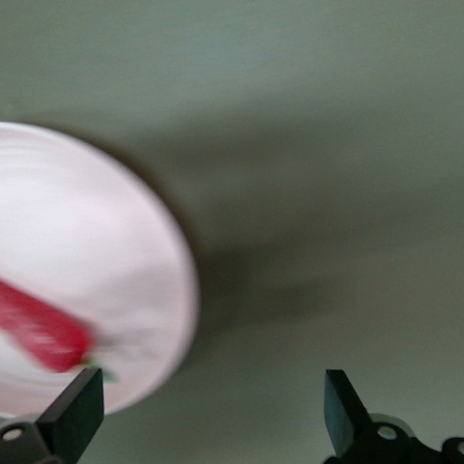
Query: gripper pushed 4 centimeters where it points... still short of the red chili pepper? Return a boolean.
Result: True
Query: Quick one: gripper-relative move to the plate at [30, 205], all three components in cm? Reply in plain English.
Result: Getting the fingertips onto the plate requires moving 11.9 centimeters to the left, 7.5 centimeters up and 7.2 centimeters forward.
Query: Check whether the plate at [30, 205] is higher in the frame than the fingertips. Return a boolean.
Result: True.
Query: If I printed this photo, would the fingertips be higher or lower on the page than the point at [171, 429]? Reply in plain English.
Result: The fingertips are higher in the photo.
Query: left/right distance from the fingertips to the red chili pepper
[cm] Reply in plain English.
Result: In the left-right direction, the red chili pepper is displaced from the claw by 11.4 centimeters to the left.
